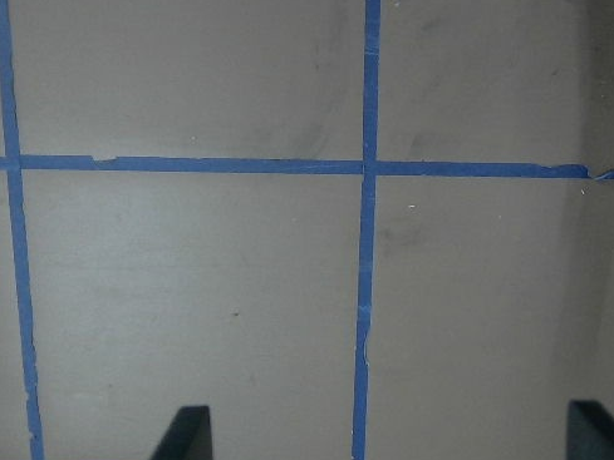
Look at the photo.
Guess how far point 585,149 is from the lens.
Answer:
389 mm
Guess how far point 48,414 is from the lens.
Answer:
459 mm
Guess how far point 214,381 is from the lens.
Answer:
446 mm
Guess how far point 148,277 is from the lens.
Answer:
428 mm
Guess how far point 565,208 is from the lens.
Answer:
400 mm
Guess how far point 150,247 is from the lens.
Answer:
422 mm
